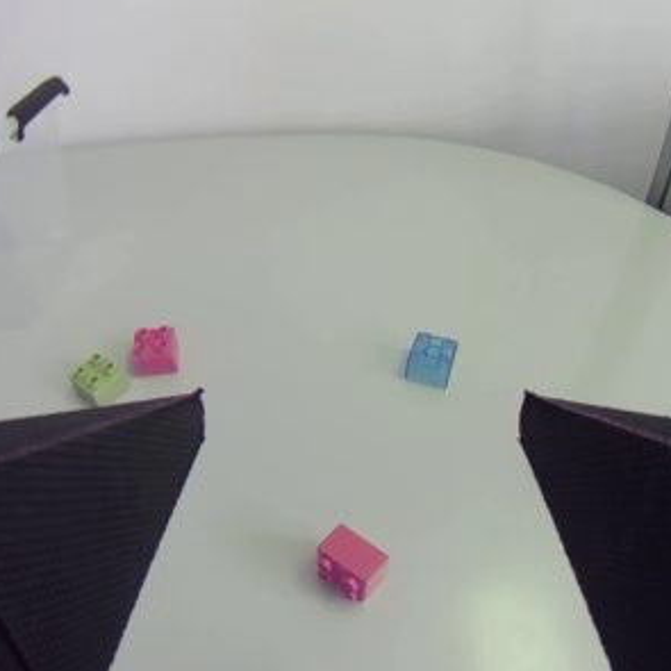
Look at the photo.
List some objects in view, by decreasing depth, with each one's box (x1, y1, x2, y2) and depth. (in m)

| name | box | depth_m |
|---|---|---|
| blue toy brick | [405, 332, 457, 389] | 0.361 |
| pink toy brick | [130, 325, 177, 375] | 0.349 |
| light green toy brick | [71, 355, 127, 405] | 0.318 |
| pink toy brick | [316, 523, 387, 600] | 0.224 |

